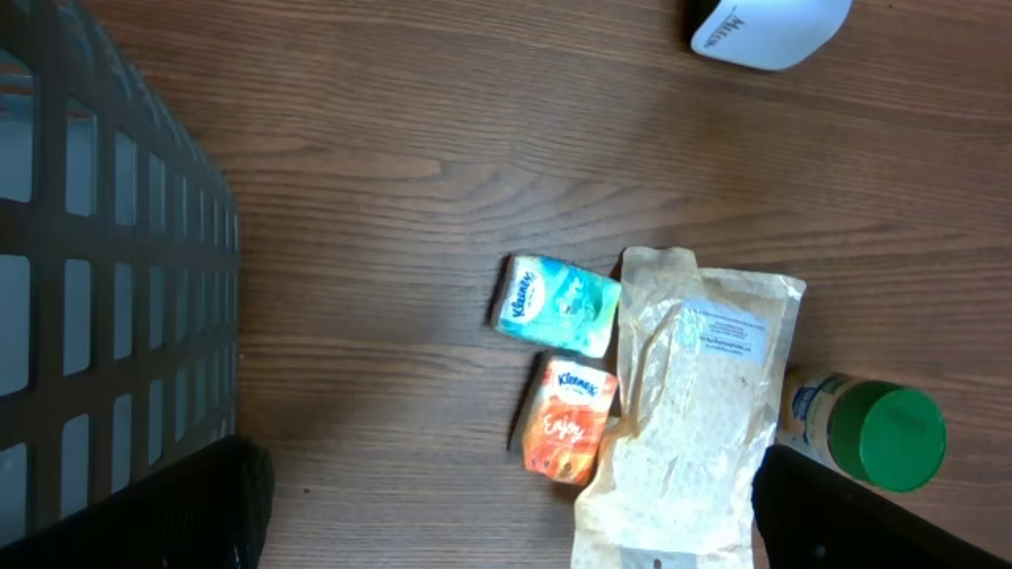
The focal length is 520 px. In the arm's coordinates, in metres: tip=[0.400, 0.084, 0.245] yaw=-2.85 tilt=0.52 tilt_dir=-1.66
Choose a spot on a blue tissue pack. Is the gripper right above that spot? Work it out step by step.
Blue tissue pack: pixel (557, 304)
Where the gripper would land: (429, 343)
Offset right in the picture ≈ 0.078 m
Offset up in the picture ≈ 0.028 m
Picture right, in the arm's axes = (cos(yaw), sin(yaw)) = (cos(-2.85), sin(-2.85)) = (-0.958, -0.287)
Picture up, in the arm's axes = (-sin(yaw), cos(yaw)) = (0.287, -0.958)
Move = offset right · picture right + offset up · picture up = 0.078 · (-0.958, -0.287) + 0.028 · (0.287, -0.958) = (-0.067, -0.049) m
New position = tip + move = (0.400, 0.084) + (-0.067, -0.049) = (0.333, 0.035) m
Distance to move = √((-0.067)² + (-0.049)²) = 0.083 m
Lined up (within 0.02 m)? 0.083 ≥ 0.02, so no
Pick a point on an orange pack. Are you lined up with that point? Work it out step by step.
Orange pack: pixel (565, 418)
Where the gripper would land: (429, 343)
Offset right in the picture ≈ 0.086 m
Offset up in the picture ≈ -0.047 m
Picture right, in the arm's axes = (cos(yaw), sin(yaw)) = (cos(-2.85), sin(-2.85)) = (-0.958, -0.287)
Picture up, in the arm's axes = (-sin(yaw), cos(yaw)) = (0.287, -0.958)
Move = offset right · picture right + offset up · picture up = 0.086 · (-0.958, -0.287) + (-0.047) · (0.287, -0.958) = (-0.096, 0.020) m
New position = tip + move = (0.400, 0.084) + (-0.096, 0.020) = (0.304, 0.104) m
Distance to move = √((-0.096)² + 0.020²) = 0.098 m
Lined up (within 0.02 m)? 0.098 ≥ 0.02, so no
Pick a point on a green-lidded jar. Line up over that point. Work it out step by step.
Green-lidded jar: pixel (878, 435)
Where the gripper would land: (429, 343)
Offset right in the picture ≈ 0.269 m
Offset up in the picture ≈ -0.050 m
Picture right, in the arm's axes = (cos(yaw), sin(yaw)) = (cos(-2.85), sin(-2.85)) = (-0.958, -0.287)
Picture up, in the arm's axes = (-sin(yaw), cos(yaw)) = (0.287, -0.958)
Move = offset right · picture right + offset up · picture up = 0.269 · (-0.958, -0.287) + (-0.050) · (0.287, -0.958) = (-0.272, -0.029) m
New position = tip + move = (0.400, 0.084) + (-0.272, -0.029) = (0.128, 0.055) m
Distance to move = √((-0.272)² + (-0.029)²) = 0.274 m
Lined up before the move (within 0.02 m)? 0.274 ≥ 0.02, so no
